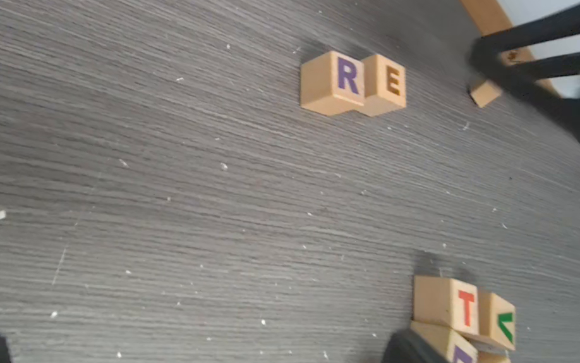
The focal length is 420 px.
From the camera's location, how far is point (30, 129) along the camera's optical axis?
6.81 inches

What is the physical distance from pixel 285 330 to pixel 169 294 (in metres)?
0.080

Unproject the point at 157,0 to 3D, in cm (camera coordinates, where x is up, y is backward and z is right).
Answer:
(9.9, -22.7, -7.6)

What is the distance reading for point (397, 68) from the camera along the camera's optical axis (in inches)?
12.91

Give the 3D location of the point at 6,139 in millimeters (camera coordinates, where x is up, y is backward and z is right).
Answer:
(16, -166, -126)

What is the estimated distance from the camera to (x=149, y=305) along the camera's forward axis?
0.208 metres

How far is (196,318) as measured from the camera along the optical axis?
0.739ft

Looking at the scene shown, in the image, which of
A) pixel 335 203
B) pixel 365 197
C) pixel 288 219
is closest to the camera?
pixel 288 219

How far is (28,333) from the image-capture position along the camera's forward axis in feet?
0.551

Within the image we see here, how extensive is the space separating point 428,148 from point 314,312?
18.1cm

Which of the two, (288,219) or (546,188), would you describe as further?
(546,188)

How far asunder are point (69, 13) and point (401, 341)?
19.3 centimetres

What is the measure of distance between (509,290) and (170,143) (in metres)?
0.348

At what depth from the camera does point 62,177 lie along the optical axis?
0.182 m

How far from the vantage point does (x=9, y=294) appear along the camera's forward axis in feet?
0.538

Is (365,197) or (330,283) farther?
(365,197)

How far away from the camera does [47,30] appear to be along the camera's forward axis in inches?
7.15

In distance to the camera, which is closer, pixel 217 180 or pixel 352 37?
pixel 217 180

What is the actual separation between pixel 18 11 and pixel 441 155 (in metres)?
0.348

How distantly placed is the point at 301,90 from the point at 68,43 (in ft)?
0.526

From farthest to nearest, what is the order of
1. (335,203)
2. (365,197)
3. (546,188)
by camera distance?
1. (546,188)
2. (365,197)
3. (335,203)

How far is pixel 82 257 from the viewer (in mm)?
186

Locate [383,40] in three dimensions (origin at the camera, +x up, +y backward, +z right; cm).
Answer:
(11.3, -37.5, 7.5)
